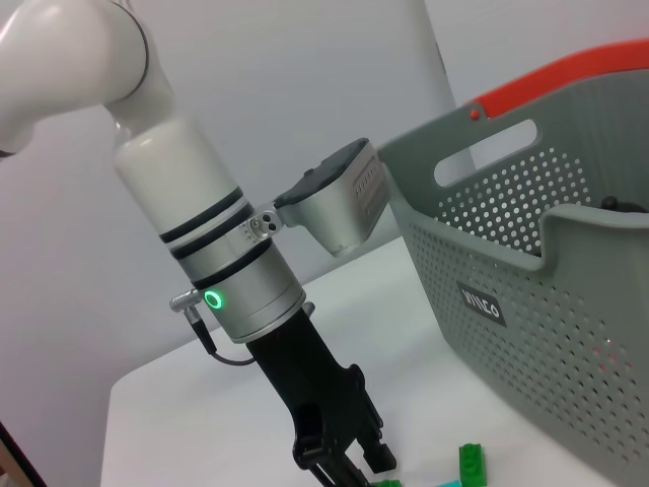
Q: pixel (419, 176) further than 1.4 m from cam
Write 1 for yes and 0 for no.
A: 0
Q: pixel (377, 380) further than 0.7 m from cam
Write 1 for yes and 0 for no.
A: 0
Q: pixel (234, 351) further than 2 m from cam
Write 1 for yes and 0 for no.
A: 0
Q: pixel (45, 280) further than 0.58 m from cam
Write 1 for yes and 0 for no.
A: 1
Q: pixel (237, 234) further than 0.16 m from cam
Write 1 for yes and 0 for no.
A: 1
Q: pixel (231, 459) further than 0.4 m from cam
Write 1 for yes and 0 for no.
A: 1
